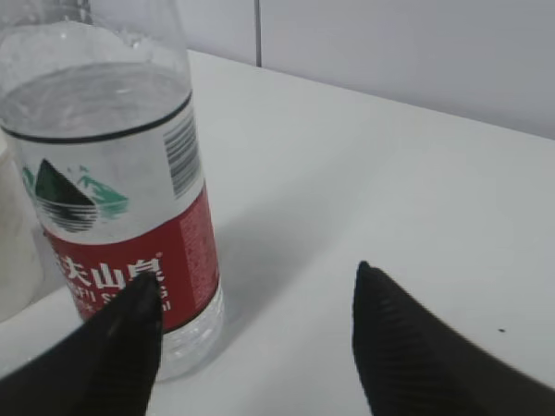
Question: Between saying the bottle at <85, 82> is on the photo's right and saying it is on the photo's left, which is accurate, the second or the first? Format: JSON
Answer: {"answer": "the second"}

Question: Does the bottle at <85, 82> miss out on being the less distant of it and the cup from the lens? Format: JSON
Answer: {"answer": "no"}

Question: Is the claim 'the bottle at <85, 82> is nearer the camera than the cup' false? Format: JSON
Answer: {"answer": "no"}

